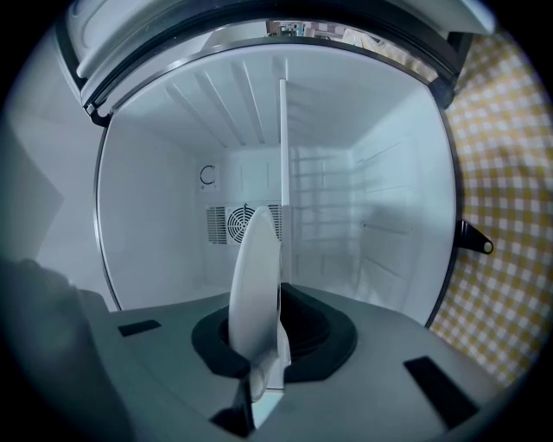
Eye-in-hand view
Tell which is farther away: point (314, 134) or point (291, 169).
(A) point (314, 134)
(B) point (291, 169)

B

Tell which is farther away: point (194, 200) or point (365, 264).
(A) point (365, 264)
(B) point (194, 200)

B

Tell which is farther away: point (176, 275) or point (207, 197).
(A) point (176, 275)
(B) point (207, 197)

B

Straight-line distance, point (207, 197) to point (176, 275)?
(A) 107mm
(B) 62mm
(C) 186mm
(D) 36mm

C

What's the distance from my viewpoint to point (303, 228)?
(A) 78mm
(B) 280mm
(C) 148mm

B

